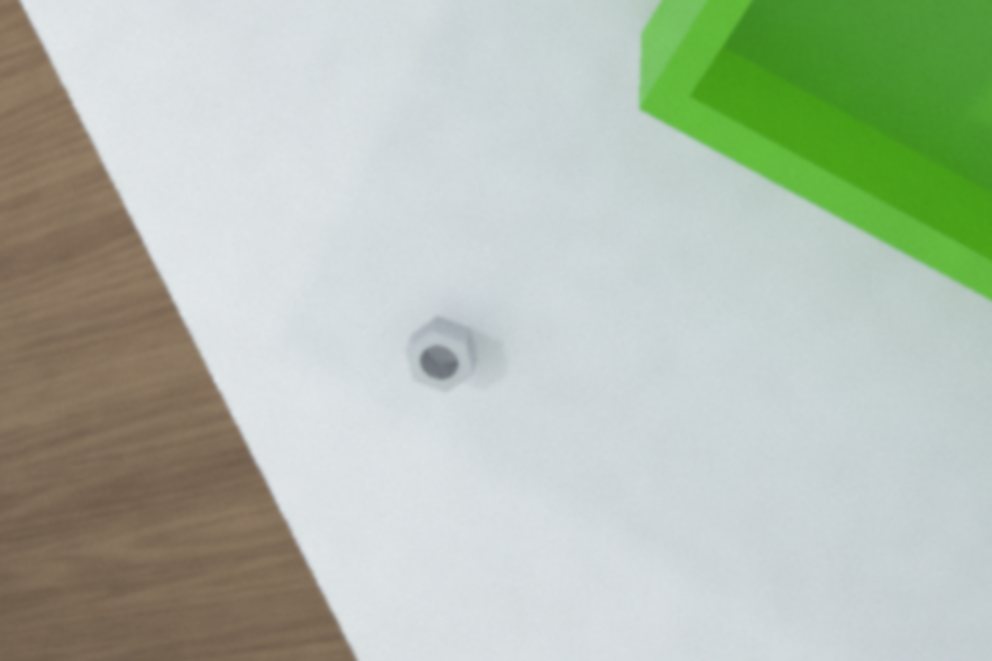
In the wrist cam view, is the point at (352,170) up or down from where the gripper points, and by how much?
Answer:
Up by 6.1 centimetres.
side-to-side offset of the nut from fingertips
Answer:
Right by 1.7 centimetres.
How far must the jaws travel forward to reach the level of the nut?
Answer:
20.9 centimetres.
How far must the jaws travel forward to reach the level of the point at (352,170)?
Answer:
20.0 centimetres.
